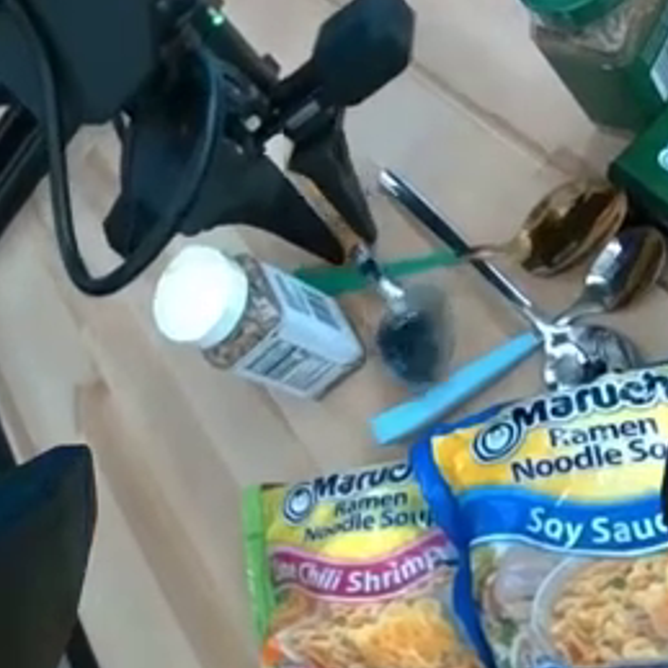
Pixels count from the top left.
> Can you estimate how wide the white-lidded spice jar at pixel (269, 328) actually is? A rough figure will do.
That'd be about 5 cm.
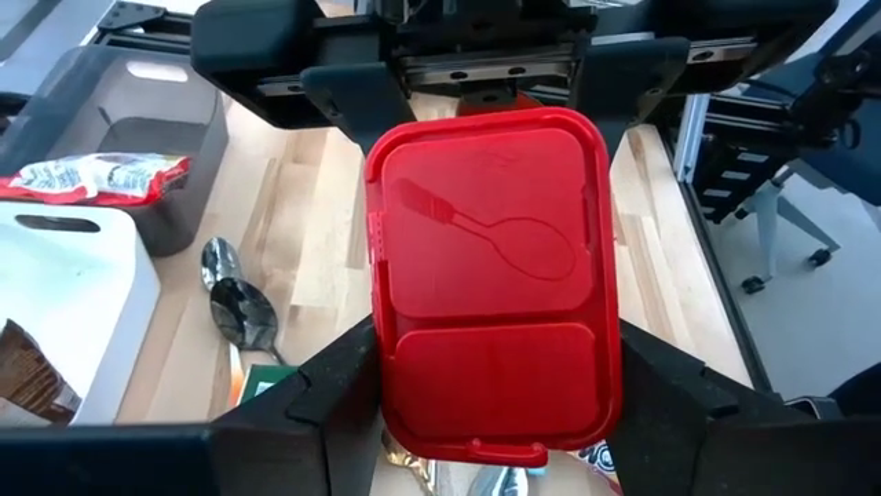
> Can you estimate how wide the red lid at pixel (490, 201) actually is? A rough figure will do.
That'd be about 5 cm.
